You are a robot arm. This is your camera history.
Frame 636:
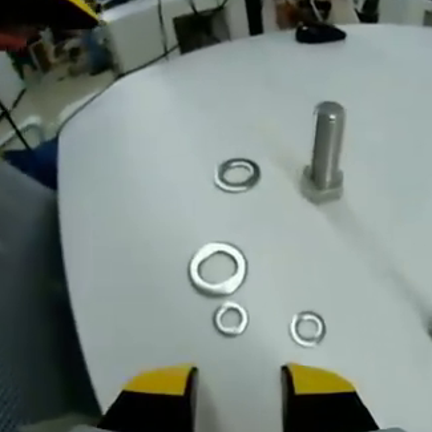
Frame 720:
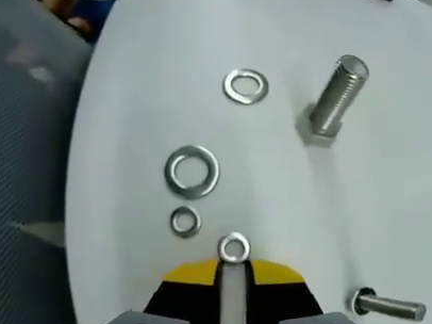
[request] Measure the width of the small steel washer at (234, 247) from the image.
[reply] 1.8 cm
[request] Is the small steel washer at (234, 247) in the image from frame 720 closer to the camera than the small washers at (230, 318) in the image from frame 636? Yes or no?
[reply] yes
